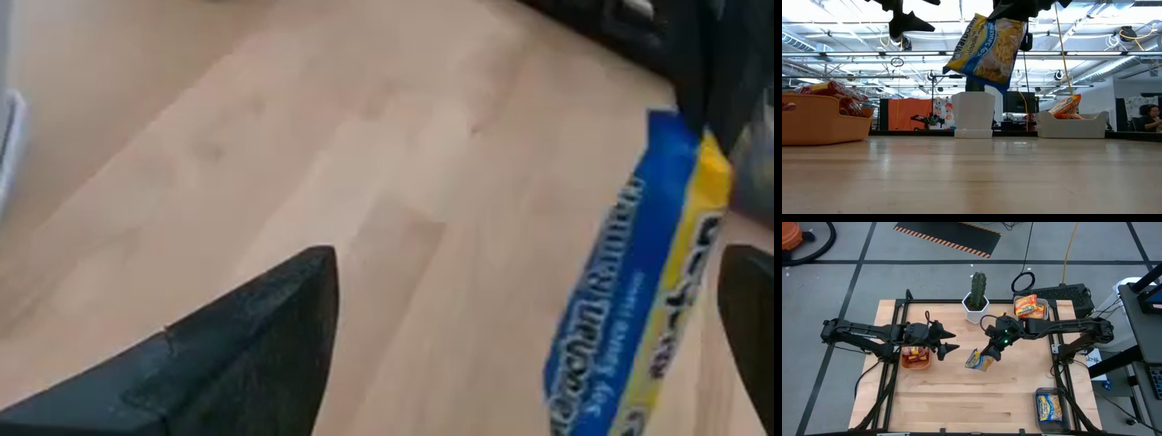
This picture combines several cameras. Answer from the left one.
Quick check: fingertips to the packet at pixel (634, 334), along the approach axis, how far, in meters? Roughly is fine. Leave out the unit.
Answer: 0.08
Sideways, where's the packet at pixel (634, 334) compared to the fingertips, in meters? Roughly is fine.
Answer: 0.04 to the right
